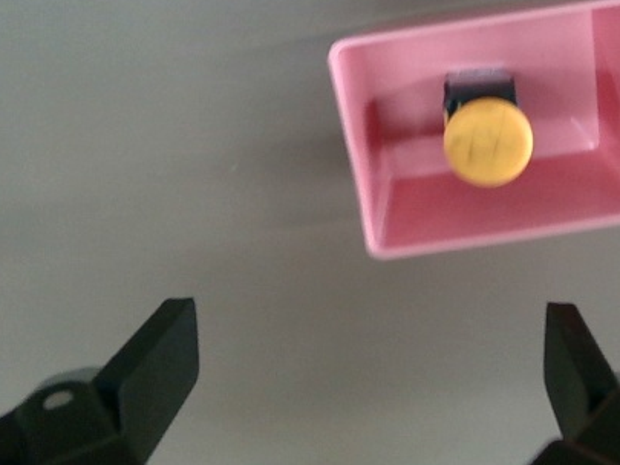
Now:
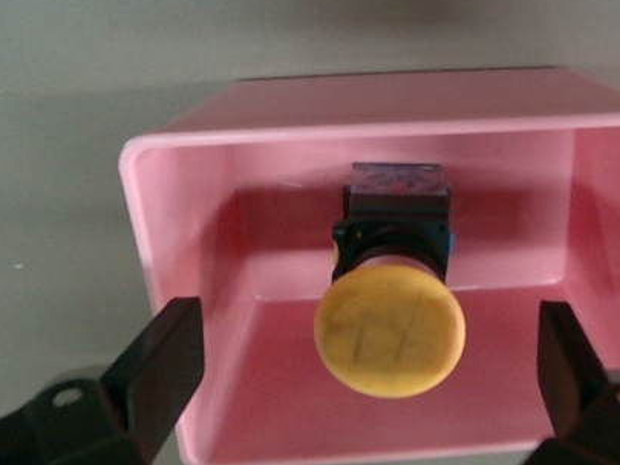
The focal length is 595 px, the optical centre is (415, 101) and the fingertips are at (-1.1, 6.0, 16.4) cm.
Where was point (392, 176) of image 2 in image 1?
[475, 73]
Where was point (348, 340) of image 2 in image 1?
[465, 147]
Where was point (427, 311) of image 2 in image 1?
[509, 122]
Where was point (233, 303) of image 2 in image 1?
[379, 172]
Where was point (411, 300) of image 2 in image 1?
[499, 117]
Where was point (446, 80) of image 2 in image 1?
[503, 4]
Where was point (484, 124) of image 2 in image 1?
[529, 13]
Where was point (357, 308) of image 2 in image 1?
[468, 125]
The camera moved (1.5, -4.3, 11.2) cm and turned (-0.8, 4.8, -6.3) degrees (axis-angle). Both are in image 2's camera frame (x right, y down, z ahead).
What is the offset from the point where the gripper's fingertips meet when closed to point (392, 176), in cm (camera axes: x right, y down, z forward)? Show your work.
Same point in image 1: (475, 73)
Lens distortion: small
With the camera's turn undone = (475, 73) rotated by (0.8, -4.8, 6.3) degrees = (428, 69)
Disparity in y = 69 − 176 = -107 px
Pixels from centre = 69 − 101 = -32 px
Depth = (focal length × move down − pixels from centre × move ahead) / disparity = (595 × (-4.3) − (-32) × 11.2) / (-107) = (-2558.5 − (-358.4)) / (-107) = -2200.1 / (-107) = 20.6 cm
Right of the camera = (x − centre x) × depth / focal length = (392 − 415) × 20.6 / 595 = -0.8 cm
Down from the camera = (y − centre y) × depth / focal length = (176 − 101) × 20.6 / 595 = 2.6 cm
From the fingertips = (right, down, depth) − fingertips = (-0.8, 2.6, 20.6) − (-1.1, 6.0, 16.4) = (0.3, -3.4, 4.2) cm
Would the fingertips close on that exact spot? no
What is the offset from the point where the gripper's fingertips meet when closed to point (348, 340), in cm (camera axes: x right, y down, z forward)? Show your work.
Same point in image 1: (465, 147)
Lens distortion: small
With the camera's turn undone = (465, 147) rotated by (0.8, -4.8, 6.3) degrees = (410, 141)
Disparity in y = 141 − 340 = -199 px
Pixels from centre = 141 − 101 = 40 px
Depth = (focal length × move down − pixels from centre × move ahead) / disparity = (595 × (-4.3) − 40 × 11.2) / (-199) = (-2558.5 − 448) / (-199) = -3006.5 / (-199) = 15.1 cm
Right of the camera = (x − centre x) × depth / focal length = (348 − 415) × 15.1 / 595 = -1.7 cm
Down from the camera = (y − centre y) × depth / focal length = (340 − 101) × 15.1 / 595 = 6.1 cm
From the fingertips = (right, down, depth) − fingertips = (-1.7, 6.1, 15.1) − (-1.1, 6.0, 16.4) = (-0.6, 0.1, -1.3) cm
Would the fingertips close on that exact spot? yes
